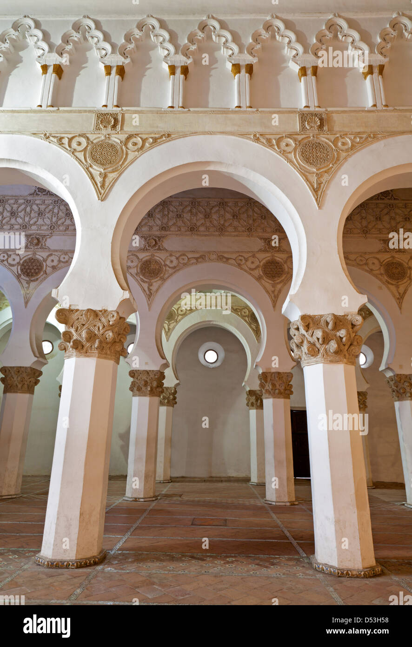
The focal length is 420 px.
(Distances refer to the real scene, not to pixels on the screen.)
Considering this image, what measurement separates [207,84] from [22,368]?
563cm

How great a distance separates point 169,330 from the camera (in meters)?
11.0

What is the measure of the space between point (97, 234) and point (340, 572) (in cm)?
394

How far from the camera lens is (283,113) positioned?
16.4 feet

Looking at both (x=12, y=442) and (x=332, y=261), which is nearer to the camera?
(x=332, y=261)

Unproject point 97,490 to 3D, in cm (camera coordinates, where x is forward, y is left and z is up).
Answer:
(386, 100, -155)

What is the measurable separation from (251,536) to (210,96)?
5.34 m

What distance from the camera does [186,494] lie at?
28.8 ft

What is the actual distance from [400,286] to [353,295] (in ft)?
13.6

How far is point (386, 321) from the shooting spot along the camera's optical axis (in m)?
7.76

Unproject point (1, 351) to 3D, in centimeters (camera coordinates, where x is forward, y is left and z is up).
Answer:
(1335, 653, -90)

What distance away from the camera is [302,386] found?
13.9m

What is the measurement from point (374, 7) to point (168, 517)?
7.32 metres

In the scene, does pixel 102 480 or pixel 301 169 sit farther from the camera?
pixel 301 169

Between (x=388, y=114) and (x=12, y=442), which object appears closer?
(x=388, y=114)

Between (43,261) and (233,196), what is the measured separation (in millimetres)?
3930

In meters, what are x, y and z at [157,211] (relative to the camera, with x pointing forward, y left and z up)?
(8.32, 0.96, 2.23)

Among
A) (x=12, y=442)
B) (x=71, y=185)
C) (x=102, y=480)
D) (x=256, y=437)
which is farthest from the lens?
(x=256, y=437)

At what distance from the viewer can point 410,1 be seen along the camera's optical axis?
516cm

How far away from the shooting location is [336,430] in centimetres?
389

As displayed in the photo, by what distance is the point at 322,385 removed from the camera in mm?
4051

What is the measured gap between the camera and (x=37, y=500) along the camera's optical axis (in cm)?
761

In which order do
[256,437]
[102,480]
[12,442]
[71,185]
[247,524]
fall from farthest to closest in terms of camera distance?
1. [256,437]
2. [12,442]
3. [247,524]
4. [71,185]
5. [102,480]
